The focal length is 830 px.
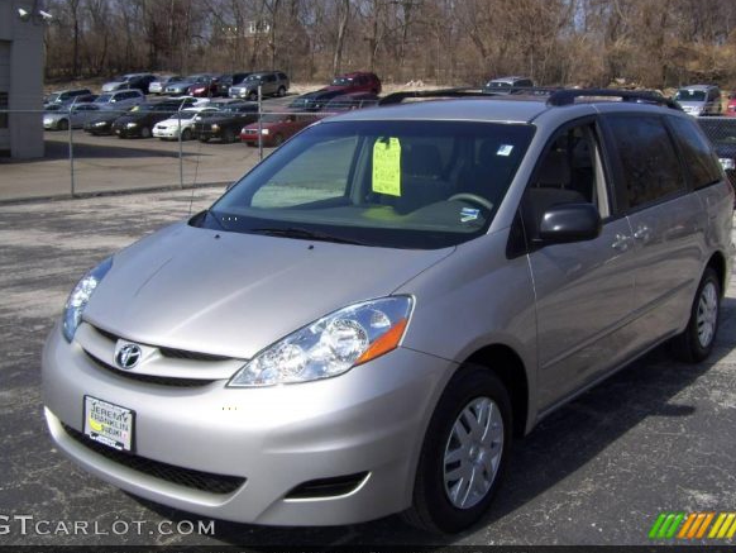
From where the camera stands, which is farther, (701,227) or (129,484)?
(701,227)

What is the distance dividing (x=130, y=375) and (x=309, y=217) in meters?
1.32

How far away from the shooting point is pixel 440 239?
355 cm

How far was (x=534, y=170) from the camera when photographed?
12.8 feet

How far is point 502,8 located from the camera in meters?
49.2

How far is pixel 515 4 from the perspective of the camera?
48775mm

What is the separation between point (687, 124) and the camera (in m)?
5.71

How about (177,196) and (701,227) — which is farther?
(177,196)

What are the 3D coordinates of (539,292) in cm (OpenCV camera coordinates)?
(76, 7, 365)

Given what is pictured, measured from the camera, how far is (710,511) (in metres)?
3.59

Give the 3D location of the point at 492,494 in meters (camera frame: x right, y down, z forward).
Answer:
(0.53, 0.92, 3.49)

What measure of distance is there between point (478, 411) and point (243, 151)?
2706cm

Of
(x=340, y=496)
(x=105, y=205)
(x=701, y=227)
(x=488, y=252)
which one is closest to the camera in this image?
(x=340, y=496)

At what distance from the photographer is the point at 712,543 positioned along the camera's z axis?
335 cm

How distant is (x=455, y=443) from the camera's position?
3239 mm

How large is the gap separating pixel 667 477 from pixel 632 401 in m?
1.02

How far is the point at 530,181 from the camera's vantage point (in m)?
3.85

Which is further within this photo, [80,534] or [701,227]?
[701,227]

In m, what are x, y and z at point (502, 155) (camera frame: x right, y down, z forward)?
(0.65, -0.59, 3.98)

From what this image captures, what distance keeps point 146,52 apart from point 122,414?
75261mm

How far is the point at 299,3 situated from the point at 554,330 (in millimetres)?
69746

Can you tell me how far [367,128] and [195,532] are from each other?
90.5 inches

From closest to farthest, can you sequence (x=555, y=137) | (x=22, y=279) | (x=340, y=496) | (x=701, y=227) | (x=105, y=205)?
1. (x=340, y=496)
2. (x=555, y=137)
3. (x=701, y=227)
4. (x=22, y=279)
5. (x=105, y=205)
